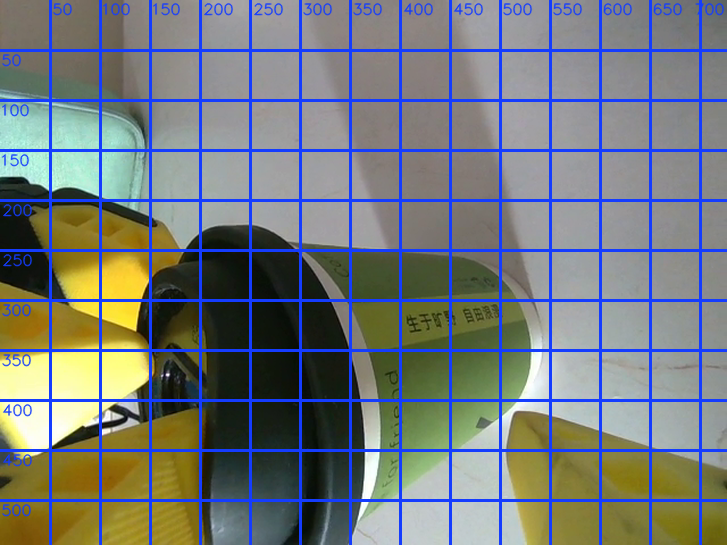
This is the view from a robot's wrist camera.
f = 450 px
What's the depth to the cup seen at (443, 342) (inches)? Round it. 5 inches
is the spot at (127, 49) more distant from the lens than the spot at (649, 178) yes
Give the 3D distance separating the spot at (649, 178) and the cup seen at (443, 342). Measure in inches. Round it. 3 inches
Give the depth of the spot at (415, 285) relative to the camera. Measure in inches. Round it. 5 inches
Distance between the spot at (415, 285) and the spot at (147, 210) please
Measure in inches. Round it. 19 inches
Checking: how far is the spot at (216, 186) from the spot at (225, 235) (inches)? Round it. 11 inches
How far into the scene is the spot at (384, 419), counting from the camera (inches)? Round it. 4 inches
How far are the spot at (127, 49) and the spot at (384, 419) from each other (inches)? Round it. 25 inches
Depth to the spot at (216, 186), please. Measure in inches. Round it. 15 inches
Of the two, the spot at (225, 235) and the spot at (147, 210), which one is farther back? the spot at (147, 210)
